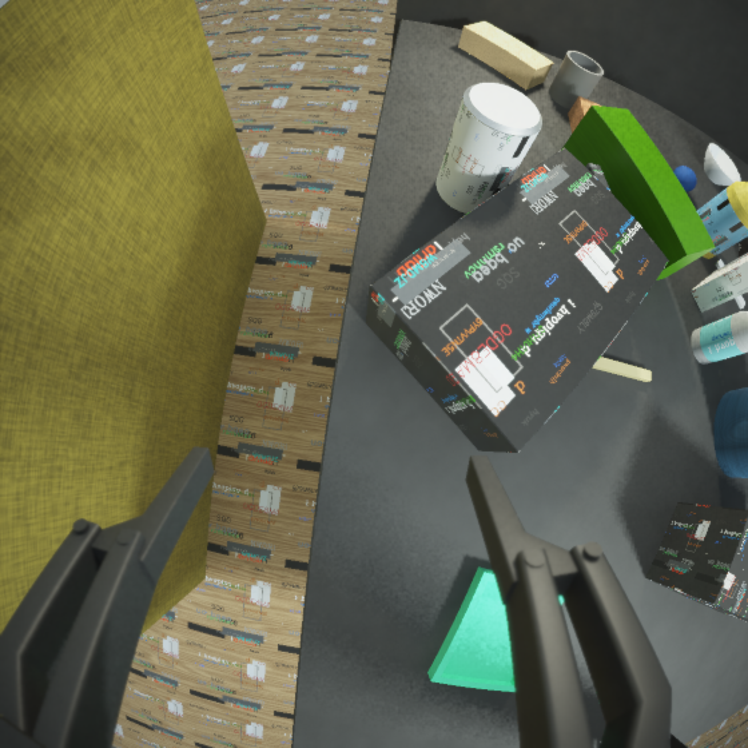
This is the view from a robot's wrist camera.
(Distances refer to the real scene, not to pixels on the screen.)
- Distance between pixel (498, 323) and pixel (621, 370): 7.1 inches
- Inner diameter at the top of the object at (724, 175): 3.0 inches
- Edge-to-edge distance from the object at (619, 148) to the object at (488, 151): 4.7 inches
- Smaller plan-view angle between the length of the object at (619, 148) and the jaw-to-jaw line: 70°
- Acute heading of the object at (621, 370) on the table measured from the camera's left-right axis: 10°
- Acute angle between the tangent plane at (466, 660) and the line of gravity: 90°
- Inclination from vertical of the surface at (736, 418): 1°
